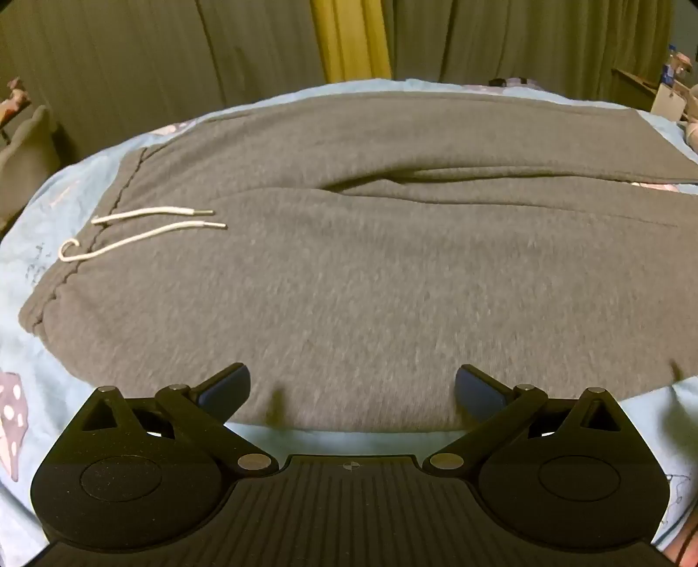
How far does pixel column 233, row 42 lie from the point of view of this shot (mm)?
894 millimetres
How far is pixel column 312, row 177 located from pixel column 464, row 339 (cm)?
22.1 centimetres
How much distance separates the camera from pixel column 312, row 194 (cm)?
30.8 centimetres
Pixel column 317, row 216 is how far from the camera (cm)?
28.7 centimetres
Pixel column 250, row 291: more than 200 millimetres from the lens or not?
yes
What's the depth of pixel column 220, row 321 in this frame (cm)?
24.2 centimetres
